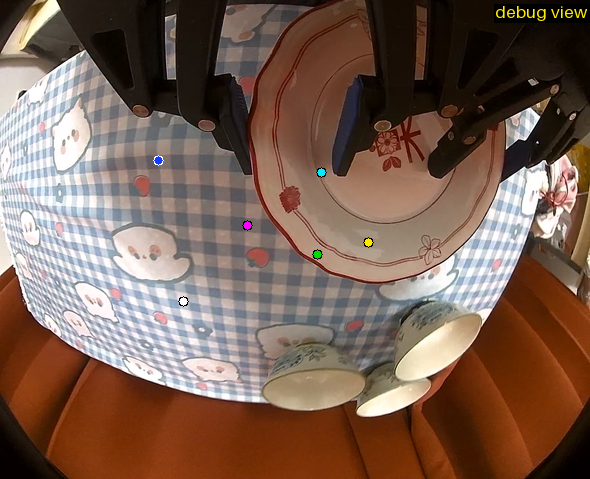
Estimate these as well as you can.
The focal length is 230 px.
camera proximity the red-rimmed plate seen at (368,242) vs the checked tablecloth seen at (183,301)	The red-rimmed plate.
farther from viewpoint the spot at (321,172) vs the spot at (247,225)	The spot at (247,225).
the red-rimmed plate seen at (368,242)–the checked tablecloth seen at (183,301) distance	22.6 centimetres.
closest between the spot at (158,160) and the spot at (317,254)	The spot at (317,254).
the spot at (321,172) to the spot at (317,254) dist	4.5 centimetres.
